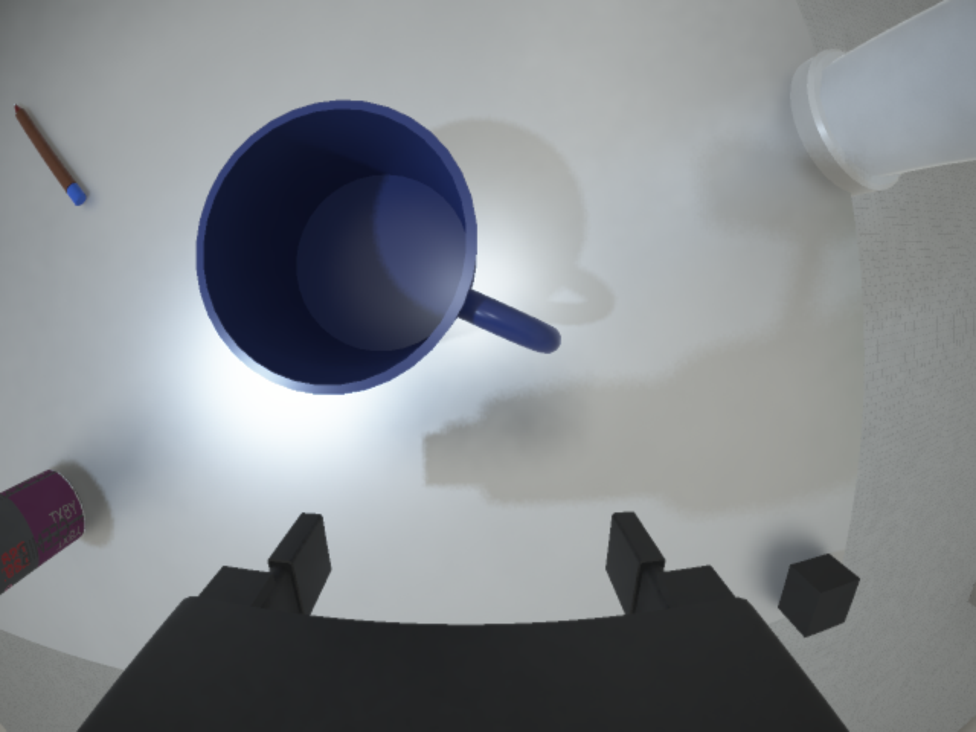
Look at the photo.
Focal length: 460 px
Q: How far does the spot at x=360, y=517 sit to either side of the jaws? Roughly is fine. Answer in a sentence.
A: The side-to-side move that centers the gripper on the spot at x=360, y=517 is 6 cm left.
Q: Relative to the gripper, is the can on the left?
A: Yes.
Q: To point my fingers straight at the can, up or down in my image? Answer in a sentence.
A: Pointing the TCP at the can means moving it in the image down.
